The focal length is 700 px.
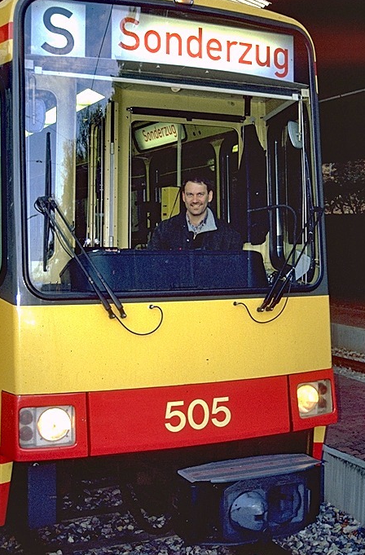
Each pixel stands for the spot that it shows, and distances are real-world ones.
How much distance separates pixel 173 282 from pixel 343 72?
944 cm

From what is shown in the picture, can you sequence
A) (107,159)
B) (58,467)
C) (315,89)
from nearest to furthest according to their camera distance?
(58,467), (315,89), (107,159)

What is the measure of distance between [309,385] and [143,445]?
979 mm

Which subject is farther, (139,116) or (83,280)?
(139,116)

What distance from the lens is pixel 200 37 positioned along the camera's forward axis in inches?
139

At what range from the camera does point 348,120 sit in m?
14.3

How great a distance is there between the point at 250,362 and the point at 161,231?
3.01 ft

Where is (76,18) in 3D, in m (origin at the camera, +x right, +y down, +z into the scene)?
(-0.50, -1.22, 3.31)

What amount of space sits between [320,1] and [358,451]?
6.42 meters

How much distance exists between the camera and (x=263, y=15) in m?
3.71

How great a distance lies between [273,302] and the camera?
3574 millimetres

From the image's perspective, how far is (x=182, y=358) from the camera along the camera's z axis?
3.38 m

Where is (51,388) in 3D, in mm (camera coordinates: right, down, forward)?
(-580, 491, 3127)

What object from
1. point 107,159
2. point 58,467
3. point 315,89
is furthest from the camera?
point 107,159

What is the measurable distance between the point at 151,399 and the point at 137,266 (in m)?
0.64

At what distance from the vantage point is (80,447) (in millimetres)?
3136

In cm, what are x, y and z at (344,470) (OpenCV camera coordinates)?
(103, 123, 446)

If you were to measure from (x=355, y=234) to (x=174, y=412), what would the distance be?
17015 millimetres

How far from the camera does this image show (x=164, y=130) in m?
5.09

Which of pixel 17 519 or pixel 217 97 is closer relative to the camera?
pixel 17 519

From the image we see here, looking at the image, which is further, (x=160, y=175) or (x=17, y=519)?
(x=160, y=175)

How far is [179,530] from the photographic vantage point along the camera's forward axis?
10.9 feet

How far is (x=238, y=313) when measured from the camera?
3531 millimetres
